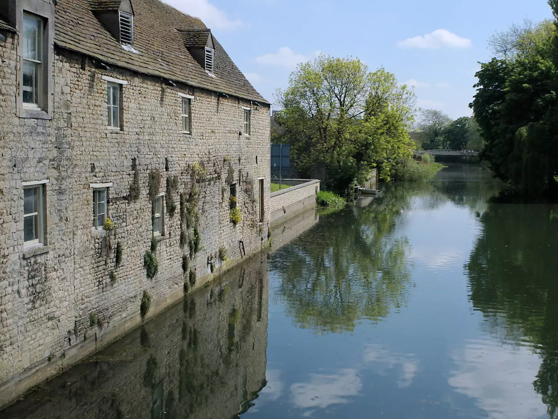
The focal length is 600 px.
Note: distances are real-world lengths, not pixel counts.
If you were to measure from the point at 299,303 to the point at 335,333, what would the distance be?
9.28 feet

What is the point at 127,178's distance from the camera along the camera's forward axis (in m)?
12.9

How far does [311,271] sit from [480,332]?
744 cm

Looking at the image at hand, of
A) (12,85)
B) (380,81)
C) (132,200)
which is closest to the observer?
(12,85)

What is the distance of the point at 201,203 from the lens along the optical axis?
1692 cm

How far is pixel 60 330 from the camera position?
1045 centimetres

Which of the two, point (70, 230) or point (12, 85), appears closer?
point (12, 85)

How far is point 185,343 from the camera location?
13.1m

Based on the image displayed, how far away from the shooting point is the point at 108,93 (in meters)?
12.3

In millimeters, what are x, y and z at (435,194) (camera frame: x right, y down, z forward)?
(13445, -1317, 51288)

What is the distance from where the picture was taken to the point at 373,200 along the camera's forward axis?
4592 centimetres

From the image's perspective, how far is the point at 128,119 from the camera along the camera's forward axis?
13.0 m

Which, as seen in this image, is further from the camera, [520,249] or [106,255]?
[520,249]

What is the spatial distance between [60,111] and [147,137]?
3.47m

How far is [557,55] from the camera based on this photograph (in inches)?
1661

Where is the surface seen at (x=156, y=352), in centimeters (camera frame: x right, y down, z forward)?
(-252, 295, 1222)

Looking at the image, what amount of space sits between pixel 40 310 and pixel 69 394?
148 centimetres

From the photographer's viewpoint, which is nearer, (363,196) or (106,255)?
(106,255)

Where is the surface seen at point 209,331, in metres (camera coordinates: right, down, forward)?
(-1.63, 2.86, 14.01)

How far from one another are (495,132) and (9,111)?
145 ft

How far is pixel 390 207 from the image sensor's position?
4058cm

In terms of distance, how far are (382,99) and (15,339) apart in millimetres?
39997

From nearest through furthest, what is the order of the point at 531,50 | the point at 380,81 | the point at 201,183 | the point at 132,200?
the point at 132,200
the point at 201,183
the point at 380,81
the point at 531,50
